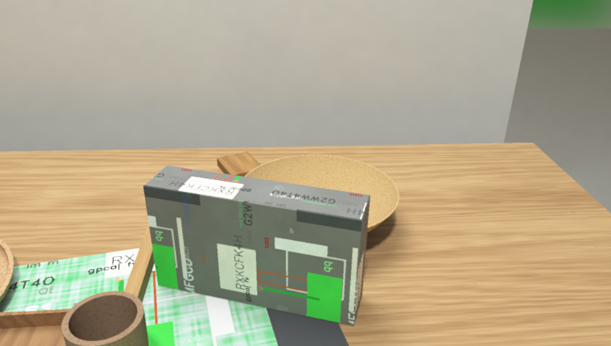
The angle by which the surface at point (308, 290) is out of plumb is 0 deg.
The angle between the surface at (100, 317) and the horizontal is 89 deg.
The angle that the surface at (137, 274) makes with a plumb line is 90 deg.
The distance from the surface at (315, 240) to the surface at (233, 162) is 0.287 m.
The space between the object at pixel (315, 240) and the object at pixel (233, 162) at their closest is 0.156 m.
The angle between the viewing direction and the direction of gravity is 62 deg.
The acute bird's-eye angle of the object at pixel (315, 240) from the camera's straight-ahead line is 75 deg.
